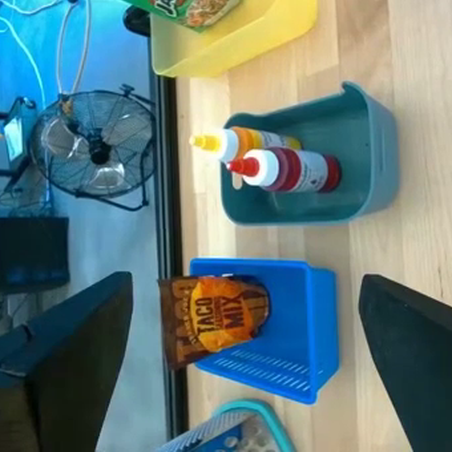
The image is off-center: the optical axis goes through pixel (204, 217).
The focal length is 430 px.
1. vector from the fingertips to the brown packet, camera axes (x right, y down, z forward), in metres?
(-0.001, 0.065, 0.298)
